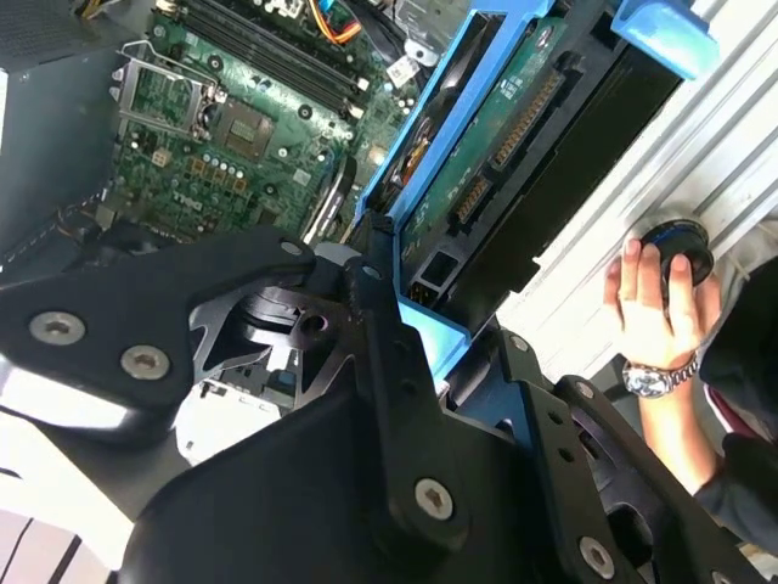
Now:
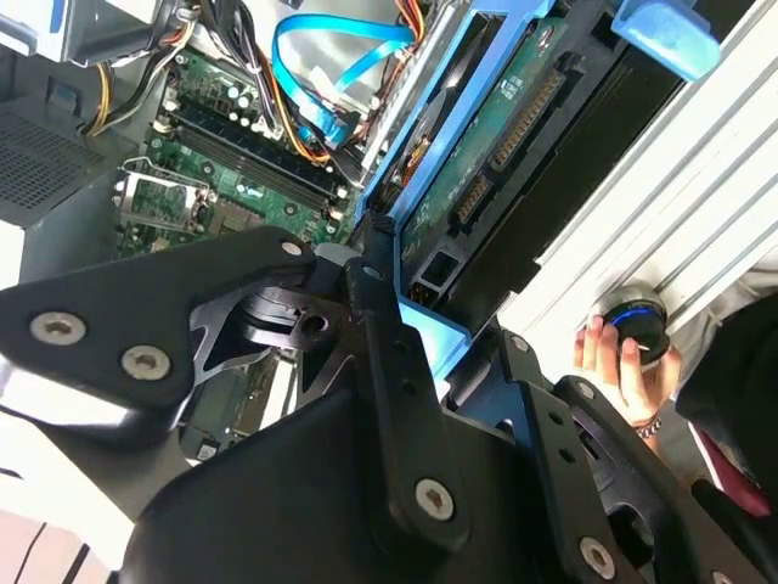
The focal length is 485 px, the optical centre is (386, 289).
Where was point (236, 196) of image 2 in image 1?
[246, 96]
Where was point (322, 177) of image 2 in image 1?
[342, 66]
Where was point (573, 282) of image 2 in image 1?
[607, 204]
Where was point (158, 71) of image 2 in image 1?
out of view
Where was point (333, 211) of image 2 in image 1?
[353, 107]
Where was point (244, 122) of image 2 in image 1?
[258, 2]
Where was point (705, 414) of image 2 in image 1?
[729, 378]
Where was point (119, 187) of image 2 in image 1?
[118, 76]
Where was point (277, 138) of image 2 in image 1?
[294, 15]
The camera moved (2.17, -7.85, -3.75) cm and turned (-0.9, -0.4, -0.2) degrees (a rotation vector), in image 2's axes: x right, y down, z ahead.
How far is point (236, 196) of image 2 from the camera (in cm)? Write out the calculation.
Match in image 1: (246, 96)
Lens distortion: small
With the camera's turn undone = (246, 96) rotated by (0.9, 0.4, 0.2) degrees = (249, 87)
Parallax in y = 87 - 196 = -109 px
Pixels from centre = 87 - 289 = -202 px
Depth = (focal length × move down - pixels from centre × move ahead) / parallax = (485 × (-7.85) - (-202) × (-3.75)) / (-109) = (-3807.25 - 757.5) / (-109) = -4564.75 / (-109) = 41.9 cm
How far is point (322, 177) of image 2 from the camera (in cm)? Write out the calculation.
Match in image 1: (342, 66)
Lens distortion: small
With the camera's turn undone = (342, 66) rotated by (0.9, 0.4, 0.2) degrees = (346, 57)
Parallax in y = 57 - 177 = -120 px
Pixels from centre = 57 - 289 = -232 px
Depth = (focal length × move down - pixels from centre × move ahead) / parallax = (485 × (-7.85) - (-232) × (-3.75)) / (-120) = (-3807.25 - 870) / (-120) = -4677.25 / (-120) = 39.0 cm
